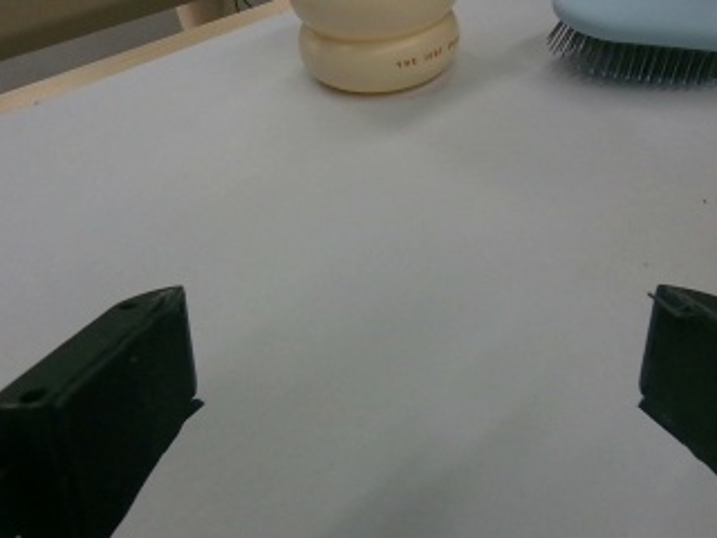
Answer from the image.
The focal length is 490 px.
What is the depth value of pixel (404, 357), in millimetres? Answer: 174 mm
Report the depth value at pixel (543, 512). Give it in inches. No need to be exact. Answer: 5 in
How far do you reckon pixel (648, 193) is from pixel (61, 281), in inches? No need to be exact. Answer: 11 in
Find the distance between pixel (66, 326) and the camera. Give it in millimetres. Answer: 202 mm
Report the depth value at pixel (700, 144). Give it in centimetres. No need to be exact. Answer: 24 cm
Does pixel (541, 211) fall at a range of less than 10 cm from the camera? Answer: no
